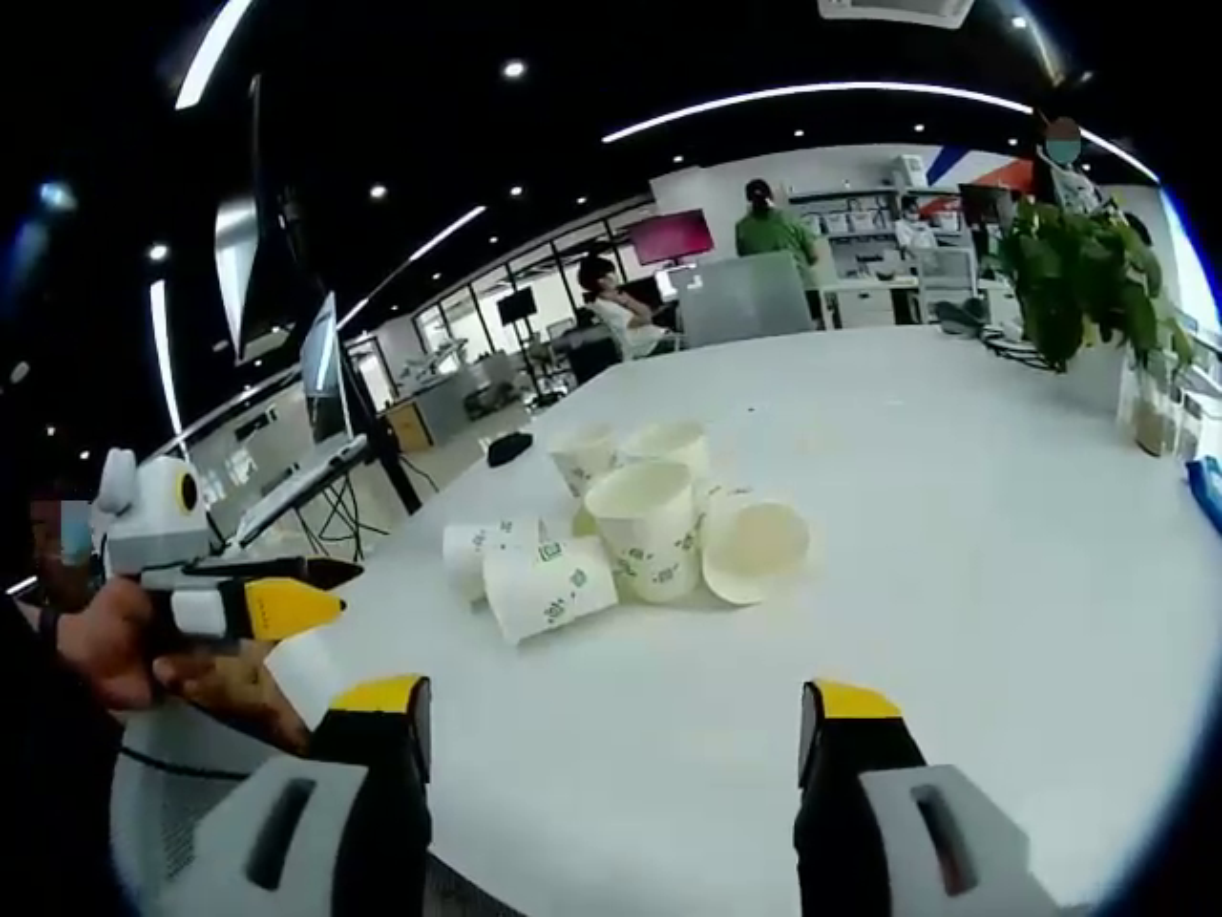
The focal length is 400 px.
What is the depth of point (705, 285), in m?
1.261
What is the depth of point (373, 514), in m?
3.108
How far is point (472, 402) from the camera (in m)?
4.962
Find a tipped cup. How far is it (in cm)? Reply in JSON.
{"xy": [755, 547], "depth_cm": 24.1}
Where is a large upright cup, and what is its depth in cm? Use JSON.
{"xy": [644, 528], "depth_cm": 24.4}
